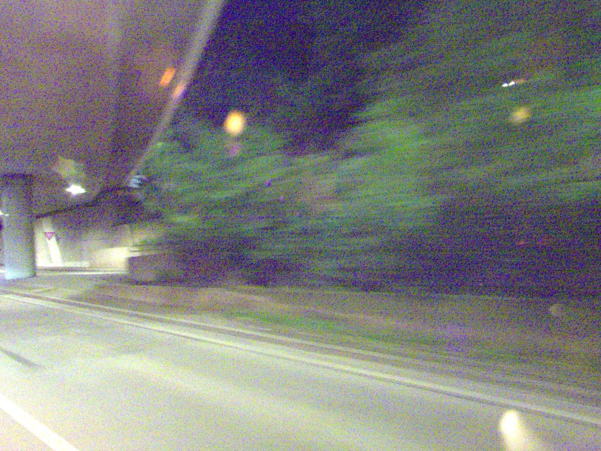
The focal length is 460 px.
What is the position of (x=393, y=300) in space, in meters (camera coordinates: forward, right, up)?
(6.75, 1.41, -1.10)

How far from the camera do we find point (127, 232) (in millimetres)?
34982

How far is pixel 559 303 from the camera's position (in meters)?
5.09

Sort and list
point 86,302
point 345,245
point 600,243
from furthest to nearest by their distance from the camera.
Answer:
point 86,302 > point 345,245 > point 600,243

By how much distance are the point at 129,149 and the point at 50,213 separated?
2346 cm

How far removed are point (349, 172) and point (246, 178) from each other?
10.8 feet

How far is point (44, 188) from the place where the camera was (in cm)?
2729

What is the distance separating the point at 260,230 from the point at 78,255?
33.0 m

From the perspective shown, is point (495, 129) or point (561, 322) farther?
point (561, 322)

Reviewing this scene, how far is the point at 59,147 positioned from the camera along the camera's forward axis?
18.0 m

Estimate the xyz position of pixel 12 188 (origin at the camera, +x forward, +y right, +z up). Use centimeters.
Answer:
(2339, -1411, 177)

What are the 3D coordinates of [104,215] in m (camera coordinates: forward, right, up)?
(37.44, -15.58, 0.74)

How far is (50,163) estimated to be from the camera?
2078 cm

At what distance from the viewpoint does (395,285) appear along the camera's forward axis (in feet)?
25.6

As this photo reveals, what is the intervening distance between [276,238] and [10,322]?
6.39 m

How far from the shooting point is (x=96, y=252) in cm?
3605

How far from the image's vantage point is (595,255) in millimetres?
5848

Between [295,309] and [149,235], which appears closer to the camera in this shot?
[295,309]

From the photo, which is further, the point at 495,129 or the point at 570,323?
the point at 570,323

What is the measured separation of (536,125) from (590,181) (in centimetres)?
113

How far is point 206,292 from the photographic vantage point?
405 inches

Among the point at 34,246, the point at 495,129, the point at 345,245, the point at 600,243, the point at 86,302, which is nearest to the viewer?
the point at 495,129

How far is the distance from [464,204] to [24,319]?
10.6 metres
